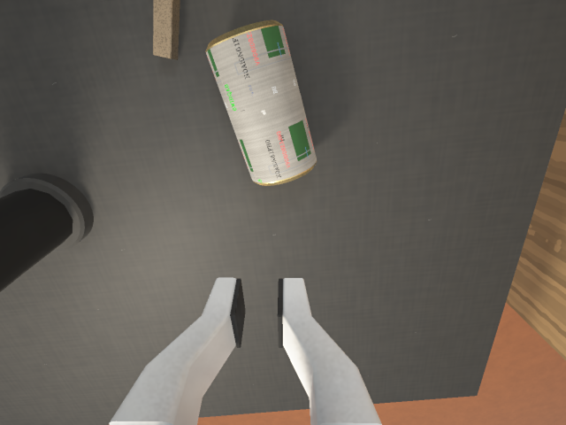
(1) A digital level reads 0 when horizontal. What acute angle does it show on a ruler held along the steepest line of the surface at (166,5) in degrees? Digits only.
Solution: 1
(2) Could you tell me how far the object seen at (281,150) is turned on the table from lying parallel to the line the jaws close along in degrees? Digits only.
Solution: 74
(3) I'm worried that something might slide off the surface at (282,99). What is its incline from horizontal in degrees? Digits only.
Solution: 31
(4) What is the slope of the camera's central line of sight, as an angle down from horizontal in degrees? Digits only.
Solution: 65
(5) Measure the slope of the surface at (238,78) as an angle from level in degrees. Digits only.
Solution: 20
